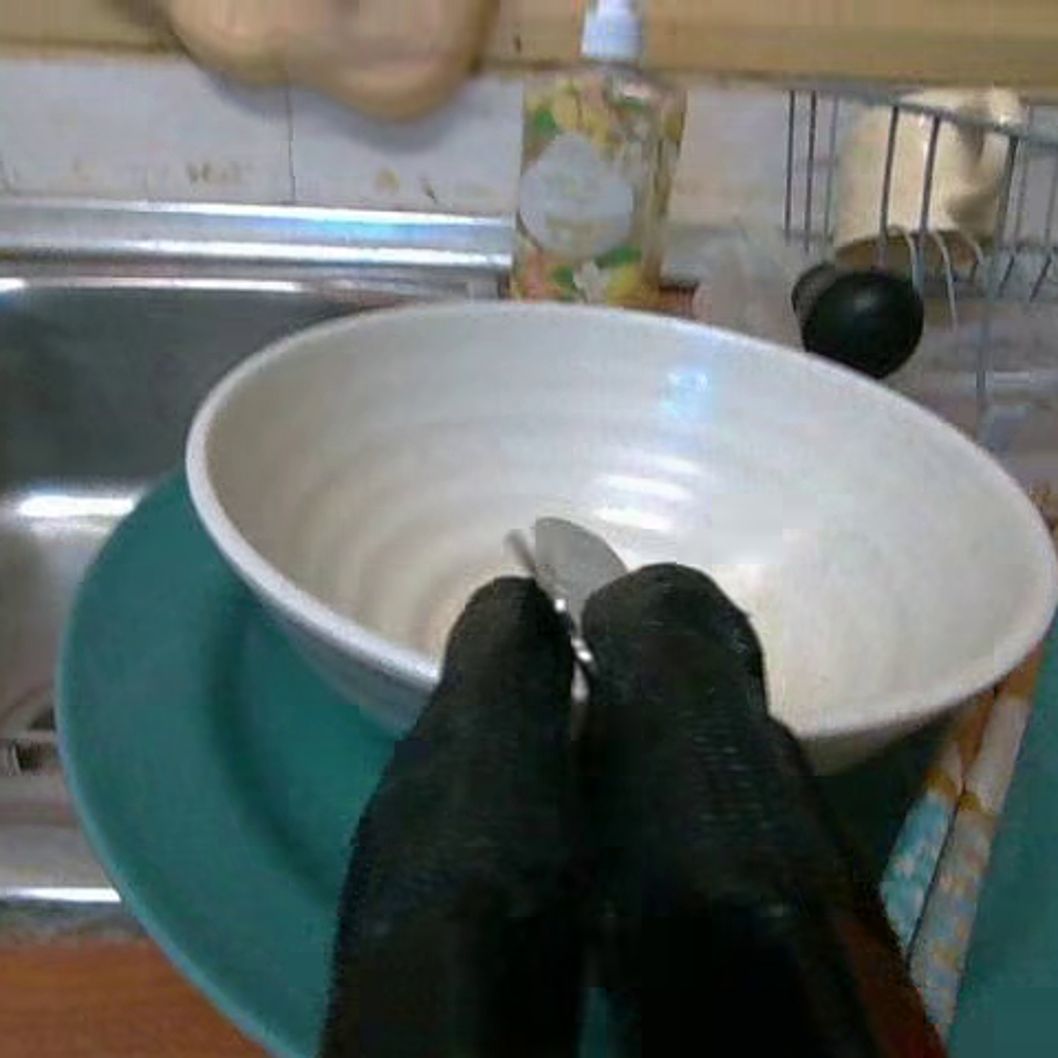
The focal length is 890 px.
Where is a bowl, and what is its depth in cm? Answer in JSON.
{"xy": [371, 457], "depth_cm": 21.8}
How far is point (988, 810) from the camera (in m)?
0.14
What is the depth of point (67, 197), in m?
0.57
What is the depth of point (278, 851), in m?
0.15
